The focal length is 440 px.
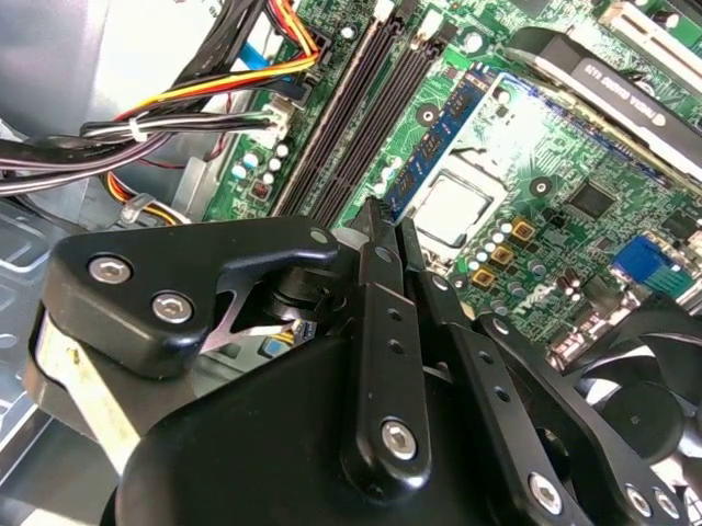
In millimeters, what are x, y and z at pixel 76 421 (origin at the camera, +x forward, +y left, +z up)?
(84, 53, -32)

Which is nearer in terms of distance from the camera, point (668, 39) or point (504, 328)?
point (504, 328)

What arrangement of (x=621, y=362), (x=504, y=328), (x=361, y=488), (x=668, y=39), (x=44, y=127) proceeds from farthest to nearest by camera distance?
(x=44, y=127), (x=621, y=362), (x=668, y=39), (x=504, y=328), (x=361, y=488)

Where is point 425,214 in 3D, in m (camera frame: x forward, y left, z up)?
(0.245, -0.042, 0.025)

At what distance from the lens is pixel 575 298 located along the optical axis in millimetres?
260

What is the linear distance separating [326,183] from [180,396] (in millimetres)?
180

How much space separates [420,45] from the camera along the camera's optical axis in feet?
0.657

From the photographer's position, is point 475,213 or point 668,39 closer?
point 668,39

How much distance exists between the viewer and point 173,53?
0.754 ft

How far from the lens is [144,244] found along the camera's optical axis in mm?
83

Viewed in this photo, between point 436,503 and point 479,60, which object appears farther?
point 479,60

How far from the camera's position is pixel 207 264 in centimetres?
8.7

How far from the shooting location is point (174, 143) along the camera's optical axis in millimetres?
254

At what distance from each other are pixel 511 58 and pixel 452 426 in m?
0.165

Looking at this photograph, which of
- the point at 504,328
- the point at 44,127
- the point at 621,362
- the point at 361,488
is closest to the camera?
the point at 361,488

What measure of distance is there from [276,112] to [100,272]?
14.9 cm

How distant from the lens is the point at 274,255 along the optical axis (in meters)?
0.102

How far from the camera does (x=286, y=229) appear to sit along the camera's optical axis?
11.2cm

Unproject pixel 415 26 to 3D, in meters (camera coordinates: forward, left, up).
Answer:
(0.198, -0.030, 0.107)

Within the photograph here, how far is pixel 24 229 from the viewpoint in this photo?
0.838 feet

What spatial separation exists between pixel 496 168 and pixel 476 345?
16.0 centimetres

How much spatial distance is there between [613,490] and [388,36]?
19.0 centimetres

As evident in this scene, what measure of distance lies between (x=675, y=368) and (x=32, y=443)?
31.0 centimetres
